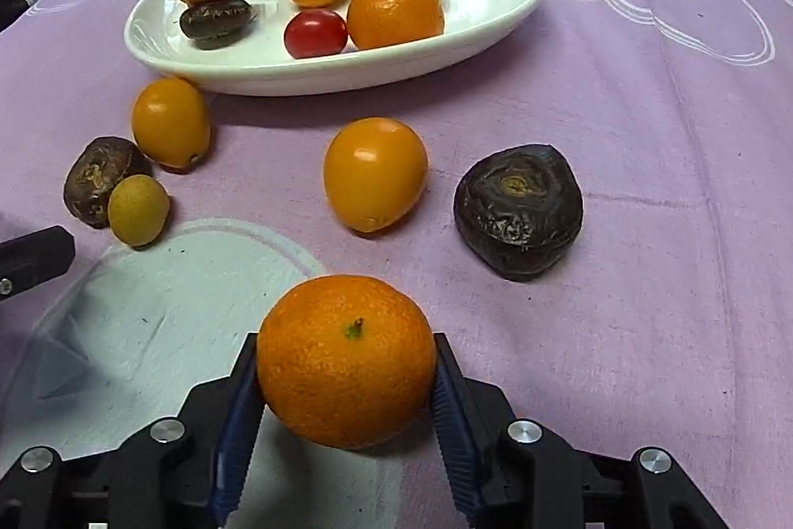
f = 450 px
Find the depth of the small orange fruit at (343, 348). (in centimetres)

9.4 centimetres

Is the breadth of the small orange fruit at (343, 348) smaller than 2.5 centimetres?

no

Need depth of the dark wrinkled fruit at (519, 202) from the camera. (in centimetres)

13.5 centimetres

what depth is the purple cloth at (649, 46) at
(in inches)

8.1 inches

